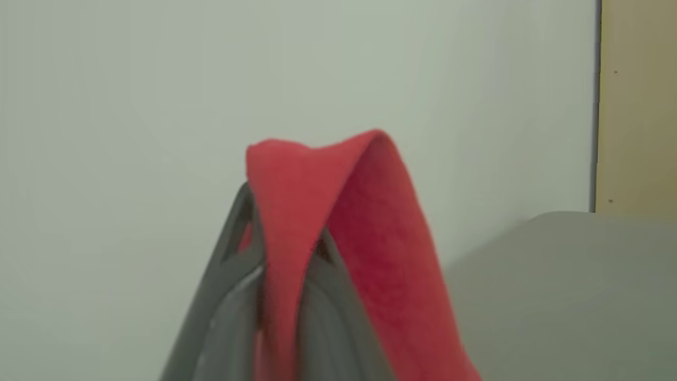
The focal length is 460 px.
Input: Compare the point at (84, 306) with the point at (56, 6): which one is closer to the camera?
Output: The point at (56, 6).
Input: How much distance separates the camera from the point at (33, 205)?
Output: 16.5 inches.
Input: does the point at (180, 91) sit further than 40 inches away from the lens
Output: No.
